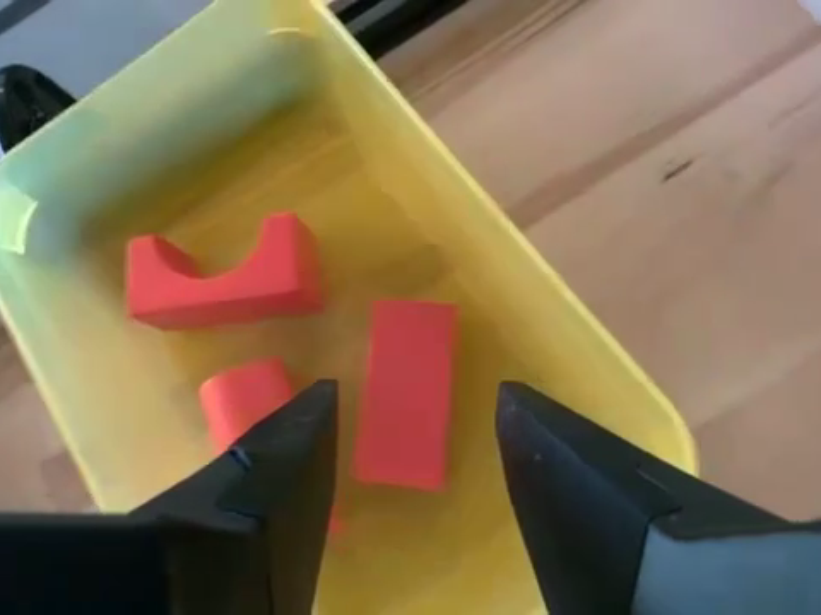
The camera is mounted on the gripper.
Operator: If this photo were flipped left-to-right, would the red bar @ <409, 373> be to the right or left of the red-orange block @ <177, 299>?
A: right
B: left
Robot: B
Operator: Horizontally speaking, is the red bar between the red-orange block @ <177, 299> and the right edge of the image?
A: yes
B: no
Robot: A
